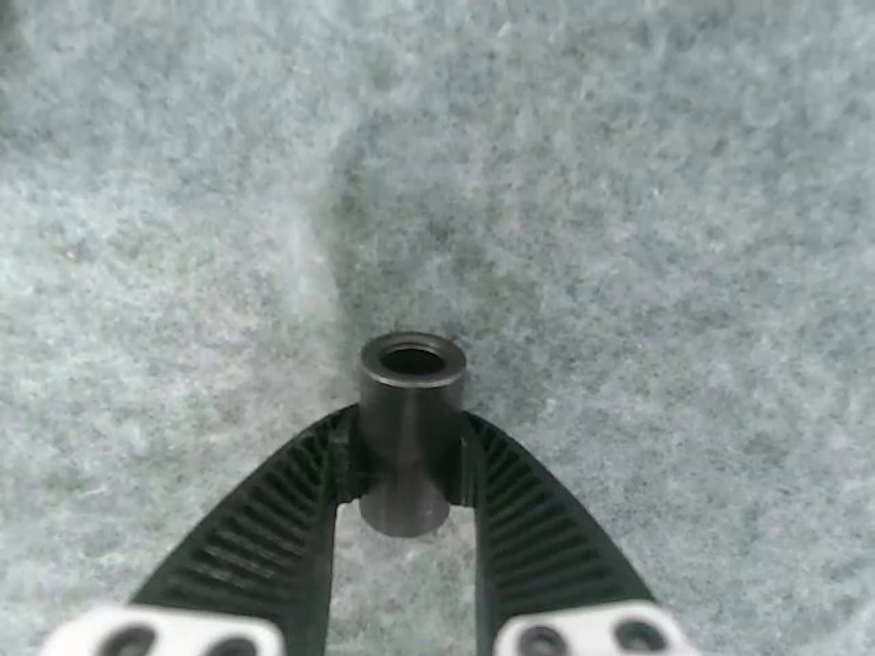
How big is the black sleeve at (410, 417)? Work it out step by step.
Real size ≈ 4.0 cm
Edge pixels: (405, 537), (414, 333)
Apparent size = √((414 - 405)² + (537 - 333)²) = 204 px
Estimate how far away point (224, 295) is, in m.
0.13
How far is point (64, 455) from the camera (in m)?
0.14
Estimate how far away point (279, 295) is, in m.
0.13
